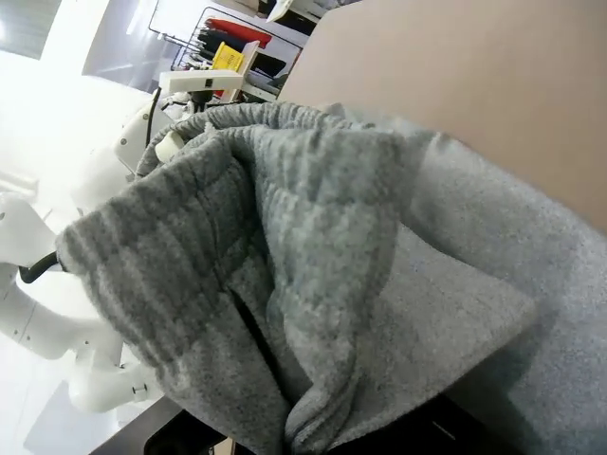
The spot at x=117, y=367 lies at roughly 65cm from the camera.
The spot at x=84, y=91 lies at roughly 313cm from the camera.
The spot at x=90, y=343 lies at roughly 66cm from the camera.
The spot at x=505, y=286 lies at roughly 12cm from the camera.
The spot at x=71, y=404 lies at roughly 89cm from the camera.
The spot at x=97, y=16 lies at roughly 280cm from the camera.
